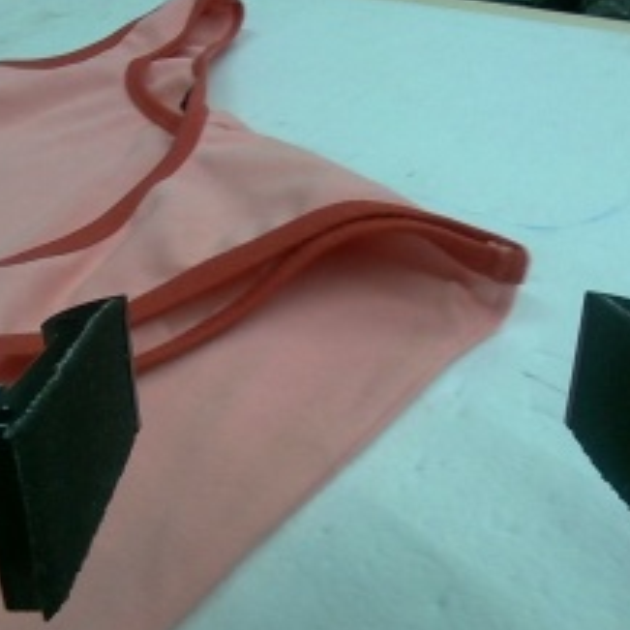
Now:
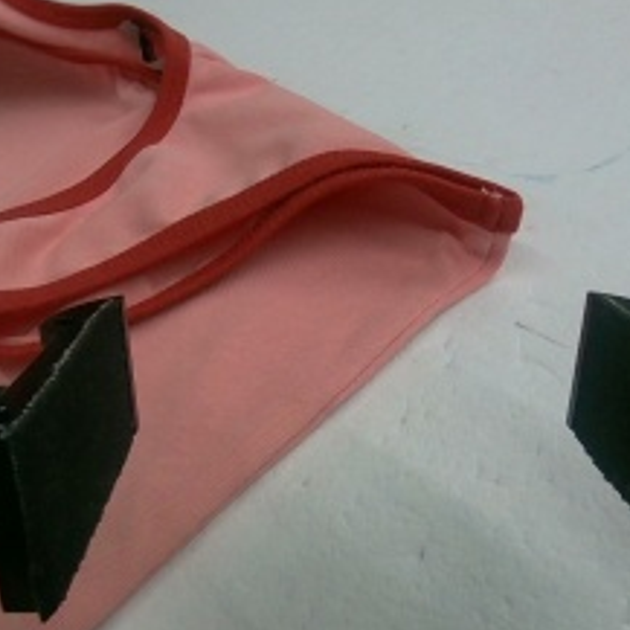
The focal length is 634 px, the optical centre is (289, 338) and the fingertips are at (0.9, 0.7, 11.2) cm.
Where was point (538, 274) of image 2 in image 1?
[544, 324]
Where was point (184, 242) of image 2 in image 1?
[201, 286]
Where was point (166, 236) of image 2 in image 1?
[185, 280]
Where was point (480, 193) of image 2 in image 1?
[487, 245]
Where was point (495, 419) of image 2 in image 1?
[507, 468]
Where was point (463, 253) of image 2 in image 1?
[472, 303]
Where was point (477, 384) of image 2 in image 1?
[489, 433]
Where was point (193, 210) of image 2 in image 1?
[210, 254]
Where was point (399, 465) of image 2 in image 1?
[417, 514]
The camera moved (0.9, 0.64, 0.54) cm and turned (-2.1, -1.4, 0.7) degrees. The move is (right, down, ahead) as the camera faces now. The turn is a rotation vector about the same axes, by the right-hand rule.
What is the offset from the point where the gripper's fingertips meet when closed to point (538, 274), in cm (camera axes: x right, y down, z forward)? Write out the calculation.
Same point in image 1: (544, 324)
Lens distortion: small
Corrected for the turn = (544, 324) rotated by (2.1, 1.4, -0.7) degrees = (562, 297)
Parallax in x = 562 - 538 = 24 px
Pixels from centre = 562 - 289 = 273 px
Depth = (focal length * move right - pixels from centre * move ahead) / parallax = (634 * 0.9 - 273 * 0.54) / 24 = (570.6 - 147.42) / 24 = 423.18 / 24 = 17.6 cm
Right of the camera = (x - centre x) * depth / focal length = (538 - 289) * 17.6 / 634 = 6.9 cm
Down from the camera = (y - centre y) * depth / focal length = (274 - 338) * 17.6 / 634 = -1.8 cm
Offset = (right, down, depth) - fingertips = (6.9, -1.8, 17.6) - (0.9, 0.7, 11.2) = (6.0, -2.5, 6.4) cm
Between the fingers? no
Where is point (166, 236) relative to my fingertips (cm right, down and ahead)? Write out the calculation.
Same point in image 1: (185, 280)
Lens distortion: small
Corrected for the turn = (185, 280) rotated by (2.1, 1.4, -0.7) degrees = (200, 258)
Parallax in x = 200 - 166 = 34 px
Pixels from centre = 200 - 289 = -89 px
Depth = (focal length * move right - pixels from centre * move ahead) / parallax = (634 * 0.9 - (-89) * 0.54) / 34 = (570.6 - (-48.06)) / 34 = 618.66 / 34 = 18.2 cm
Right of the camera = (x - centre x) * depth / focal length = (166 - 289) * 18.2 / 634 = -3.5 cm
Down from the camera = (y - centre y) * depth / focal length = (236 - 338) * 18.2 / 634 = -2.9 cm
Offset = (right, down, depth) - fingertips = (-3.5, -2.9, 18.2) - (0.9, 0.7, 11.2) = (-4.4, -3.6, 7.0) cm
Between the fingers? no
